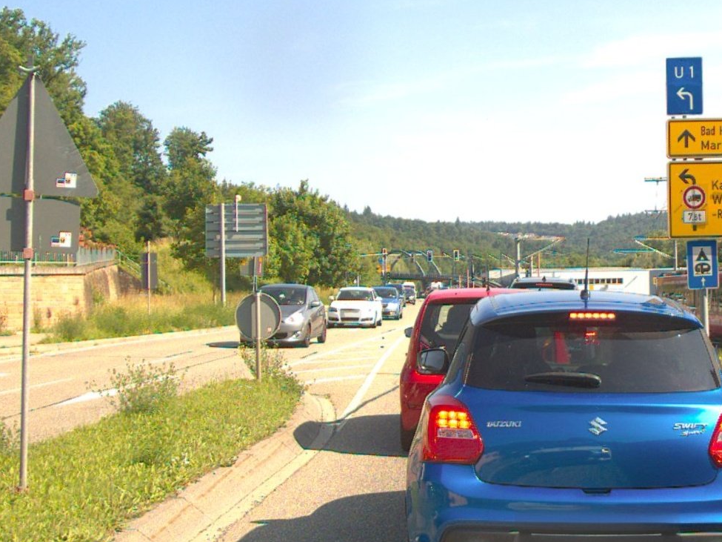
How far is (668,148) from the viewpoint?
18.9m

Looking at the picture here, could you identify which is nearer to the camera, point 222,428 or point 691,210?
point 222,428

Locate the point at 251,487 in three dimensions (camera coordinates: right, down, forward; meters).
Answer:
(-0.81, 1.55, 9.07)

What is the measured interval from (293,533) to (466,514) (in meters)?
2.53

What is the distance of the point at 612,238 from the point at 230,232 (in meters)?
43.3

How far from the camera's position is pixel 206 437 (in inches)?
415

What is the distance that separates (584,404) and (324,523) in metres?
3.13

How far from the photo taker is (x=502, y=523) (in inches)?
203

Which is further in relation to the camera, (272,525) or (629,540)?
(272,525)

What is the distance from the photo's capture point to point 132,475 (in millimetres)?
8445

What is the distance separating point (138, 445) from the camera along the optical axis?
9.11 metres

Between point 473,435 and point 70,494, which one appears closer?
point 473,435

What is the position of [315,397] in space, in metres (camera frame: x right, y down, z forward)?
(-0.60, 1.62, 16.24)

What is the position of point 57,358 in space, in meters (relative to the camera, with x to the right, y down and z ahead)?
(-6.10, 1.70, 25.00)

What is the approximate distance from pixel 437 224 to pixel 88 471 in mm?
4185

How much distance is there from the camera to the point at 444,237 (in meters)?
5.32

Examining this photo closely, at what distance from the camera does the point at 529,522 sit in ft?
16.7

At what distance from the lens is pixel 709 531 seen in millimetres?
4958

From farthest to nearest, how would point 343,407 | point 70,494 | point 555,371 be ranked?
point 343,407 → point 70,494 → point 555,371

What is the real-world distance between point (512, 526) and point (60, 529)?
2836 mm

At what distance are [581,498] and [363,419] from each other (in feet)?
28.7

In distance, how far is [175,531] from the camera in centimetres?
722

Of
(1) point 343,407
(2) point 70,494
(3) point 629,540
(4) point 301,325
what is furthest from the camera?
(4) point 301,325
